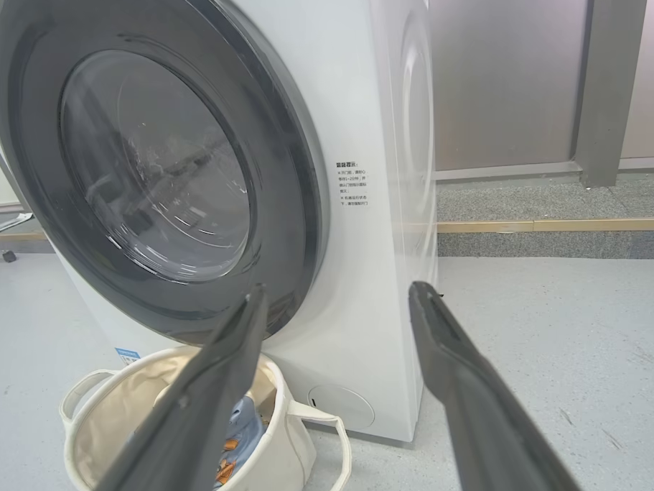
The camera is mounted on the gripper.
I need the depth offset of point <585, 318> relative to point <134, 226>, please. Use centimetres.
19.2 centimetres
Estimate the distance that separates point <294, 86> and point <509, 95>. Use centimetres.
100.5 centimetres
distance camera point <509, 95>
Use centimetres.
107.6 centimetres
What's the distance to point <294, 86> from the camera position? Use centimetres.
33.8 centimetres
